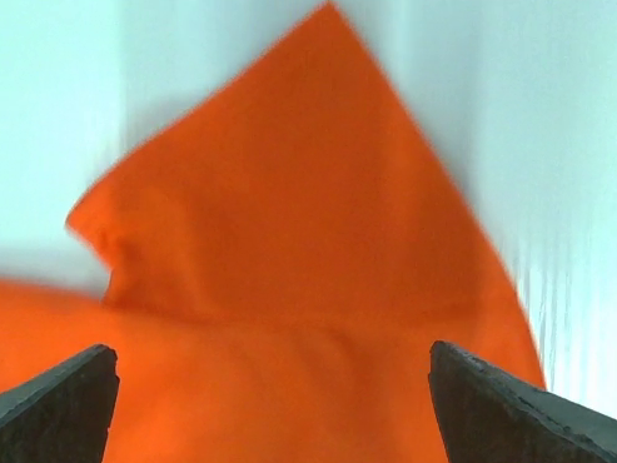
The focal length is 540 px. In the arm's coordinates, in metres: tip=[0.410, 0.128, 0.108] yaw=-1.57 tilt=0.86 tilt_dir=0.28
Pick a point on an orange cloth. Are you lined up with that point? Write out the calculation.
Orange cloth: pixel (278, 225)
Where the gripper would land if lowered straight down: (335, 319)
Gap right in the image: about -0.025 m
Gap up in the image: about 0.041 m
Image right, in the arm's axes = (cos(yaw), sin(yaw)) = (cos(-1.57), sin(-1.57)) = (0.001, -1.000)
Image up, in the arm's axes = (-sin(yaw), cos(yaw)) = (1.000, 0.001)
Move = gap right * image right + gap up * image up = -0.025 * (0.001, -1.000) + 0.041 * (1.000, 0.001) = (0.041, 0.025) m
Goal = tip + move = (0.410, 0.128) + (0.041, 0.025) = (0.451, 0.153) m
Distance to move = sqrt(0.041^2 + 0.025^2) = 0.048 m
Lined up (within 0.02 m)? 0.048 >= 0.02, so no
